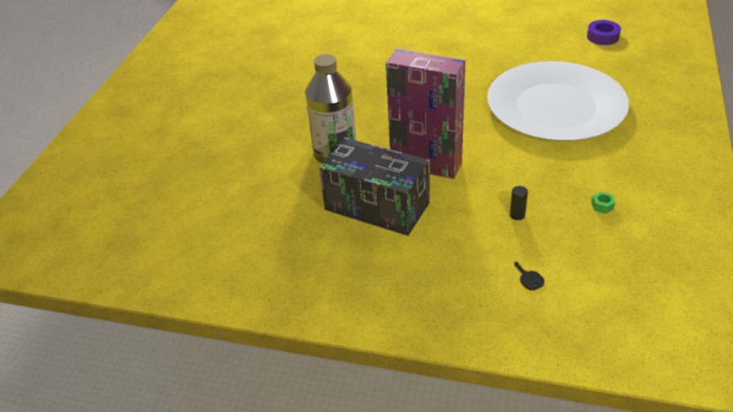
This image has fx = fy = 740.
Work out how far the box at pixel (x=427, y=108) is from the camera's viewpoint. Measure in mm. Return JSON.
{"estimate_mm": 973}
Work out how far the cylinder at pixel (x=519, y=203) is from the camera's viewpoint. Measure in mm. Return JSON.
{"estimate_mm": 948}
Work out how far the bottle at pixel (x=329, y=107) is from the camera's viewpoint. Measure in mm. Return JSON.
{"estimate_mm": 1007}
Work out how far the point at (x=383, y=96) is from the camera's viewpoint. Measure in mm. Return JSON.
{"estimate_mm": 1199}
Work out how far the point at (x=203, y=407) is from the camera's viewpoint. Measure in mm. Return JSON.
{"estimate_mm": 1592}
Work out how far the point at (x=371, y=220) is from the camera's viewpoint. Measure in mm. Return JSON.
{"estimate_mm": 973}
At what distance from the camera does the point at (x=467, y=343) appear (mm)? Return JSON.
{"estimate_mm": 830}
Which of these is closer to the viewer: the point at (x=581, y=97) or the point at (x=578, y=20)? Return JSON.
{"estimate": "point at (x=581, y=97)"}
